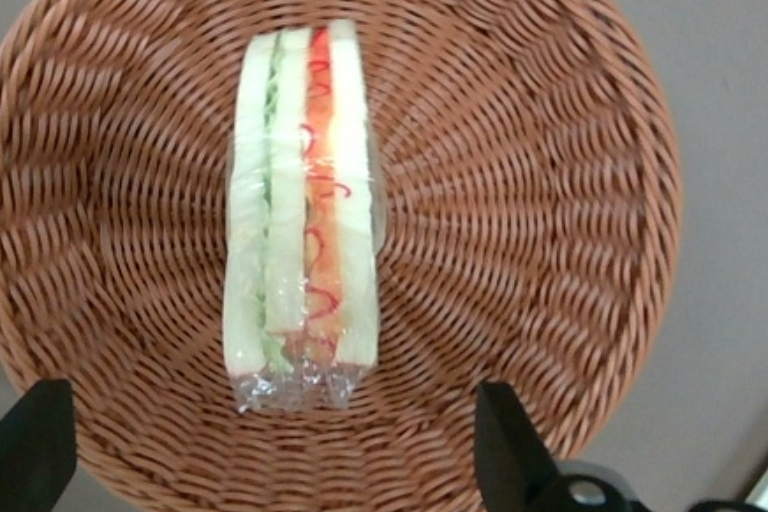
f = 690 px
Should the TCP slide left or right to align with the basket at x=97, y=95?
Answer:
Left.
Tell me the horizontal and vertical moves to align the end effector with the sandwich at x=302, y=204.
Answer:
0.3 centimeters right, 3.0 centimeters up.
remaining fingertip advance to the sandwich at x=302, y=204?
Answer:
7.4 centimeters.
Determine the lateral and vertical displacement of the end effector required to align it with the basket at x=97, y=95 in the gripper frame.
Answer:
9.1 centimeters left, 6.3 centimeters up.
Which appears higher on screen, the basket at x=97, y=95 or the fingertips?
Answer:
The basket at x=97, y=95.
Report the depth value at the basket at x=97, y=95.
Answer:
30.5 centimeters.
